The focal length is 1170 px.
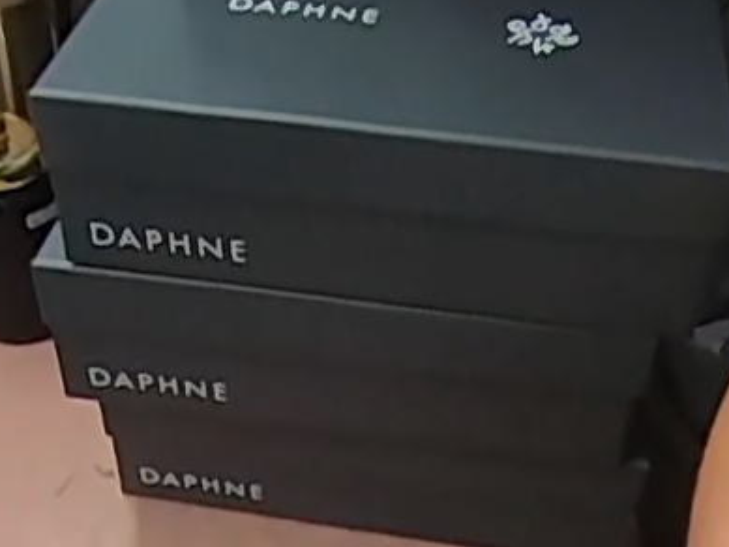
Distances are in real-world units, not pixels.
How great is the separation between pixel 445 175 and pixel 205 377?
7.22 inches

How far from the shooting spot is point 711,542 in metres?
0.368

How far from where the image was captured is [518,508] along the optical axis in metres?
0.644

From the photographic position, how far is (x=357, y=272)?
1.752 feet

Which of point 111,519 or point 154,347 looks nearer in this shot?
point 154,347

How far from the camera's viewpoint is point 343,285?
542 millimetres

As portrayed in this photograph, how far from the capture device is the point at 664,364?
538mm

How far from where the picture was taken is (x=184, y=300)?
564mm

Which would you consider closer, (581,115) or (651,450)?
(581,115)

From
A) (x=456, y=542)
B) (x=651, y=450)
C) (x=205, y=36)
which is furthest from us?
(x=456, y=542)

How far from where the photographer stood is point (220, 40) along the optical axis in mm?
538

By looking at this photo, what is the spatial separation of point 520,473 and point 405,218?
7.23 inches

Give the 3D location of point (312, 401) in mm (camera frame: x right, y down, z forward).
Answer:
(-27, 66, 605)

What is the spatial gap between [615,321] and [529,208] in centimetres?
7.1

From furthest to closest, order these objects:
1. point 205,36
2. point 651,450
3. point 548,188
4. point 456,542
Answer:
1. point 456,542
2. point 651,450
3. point 205,36
4. point 548,188

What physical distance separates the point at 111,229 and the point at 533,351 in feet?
0.663

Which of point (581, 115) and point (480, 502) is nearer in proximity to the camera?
point (581, 115)

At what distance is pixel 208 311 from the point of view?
56.9 centimetres

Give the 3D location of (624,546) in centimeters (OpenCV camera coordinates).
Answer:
(15.0, 15.7, 66.6)

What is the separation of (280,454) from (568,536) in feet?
0.558

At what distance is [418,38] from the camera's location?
1.772 ft

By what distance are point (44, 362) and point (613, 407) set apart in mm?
400

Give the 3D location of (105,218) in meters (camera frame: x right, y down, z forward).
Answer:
(-0.116, -0.025, 0.533)
